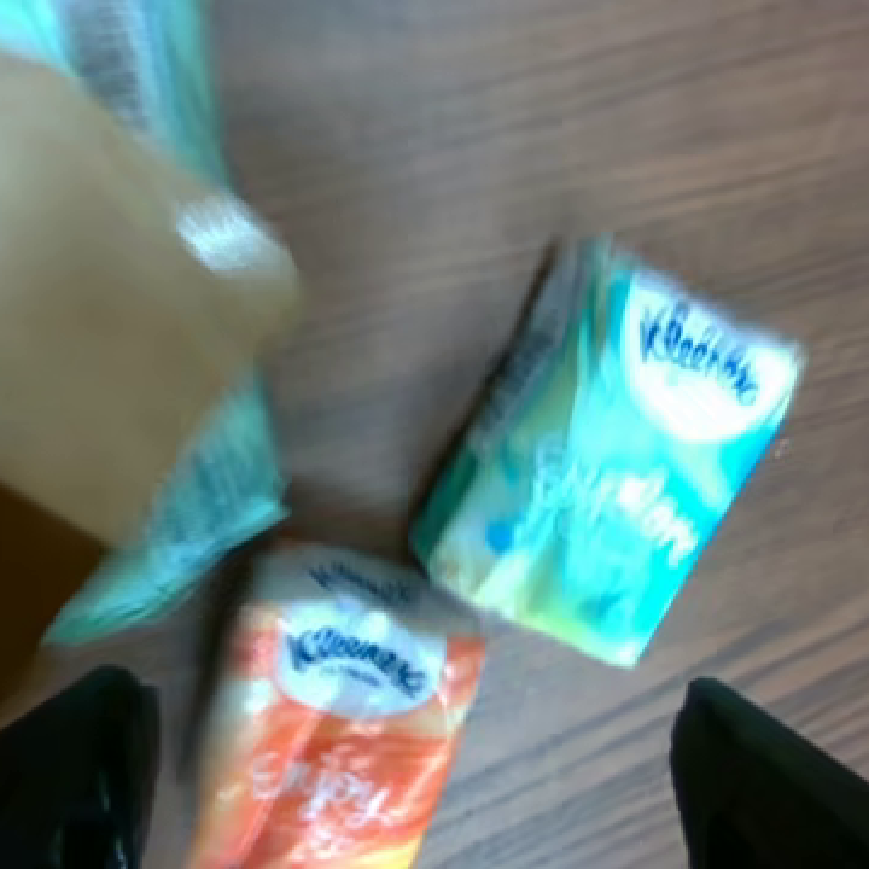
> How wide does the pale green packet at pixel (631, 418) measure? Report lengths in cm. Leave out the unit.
5.1
